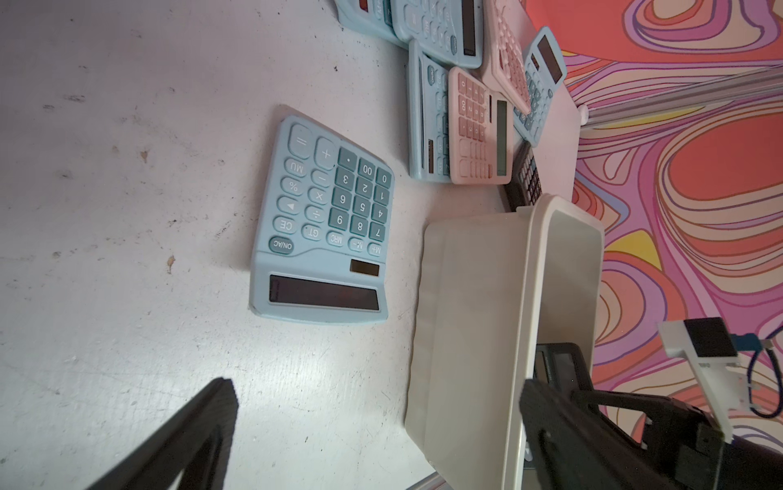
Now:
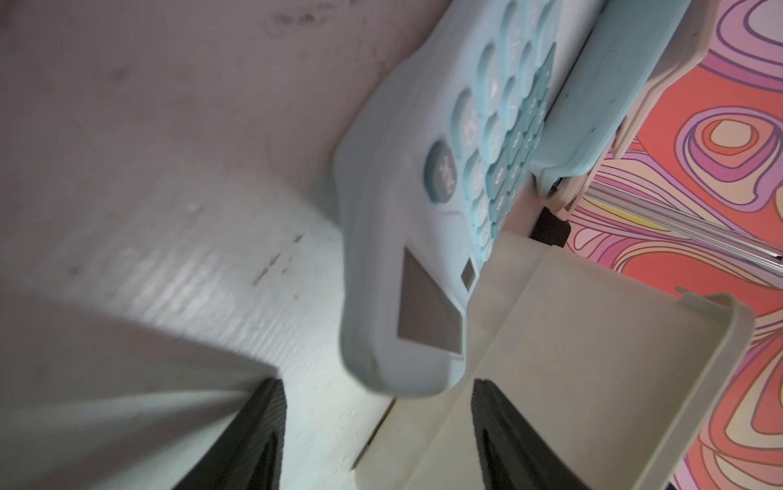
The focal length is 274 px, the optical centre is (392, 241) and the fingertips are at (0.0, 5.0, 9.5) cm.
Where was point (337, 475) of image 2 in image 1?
[386, 428]
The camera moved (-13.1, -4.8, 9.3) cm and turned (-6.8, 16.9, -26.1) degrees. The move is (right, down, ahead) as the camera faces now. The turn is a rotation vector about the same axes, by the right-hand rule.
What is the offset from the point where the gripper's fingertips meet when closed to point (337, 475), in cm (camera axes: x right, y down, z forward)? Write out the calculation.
In image 1: (386, 428)
Lens distortion: small
Without the rotation = (386, 428) rotated by (6.8, -16.9, 26.1) degrees = (229, 359)
Shift in y = 359 - 475 = -116 px
Pixels from centre = 359 - 241 = 118 px
Depth = (focal length * move down - pixels from centre * move ahead) / shift = (274 * (-4.8) - 118 * 9.3) / (-116) = (-1315.2 - 1097.4) / (-116) = -2412.6 / (-116) = 20.8 cm
Right of the camera: about -4.3 cm
Down from the camera: about 16.7 cm
From the fingertips = (right, down, depth) - fingertips = (-4.3, 16.7, 20.8) - (0.0, 5.0, 9.5) = (-4.3, 11.7, 11.3) cm
Between the fingers? no
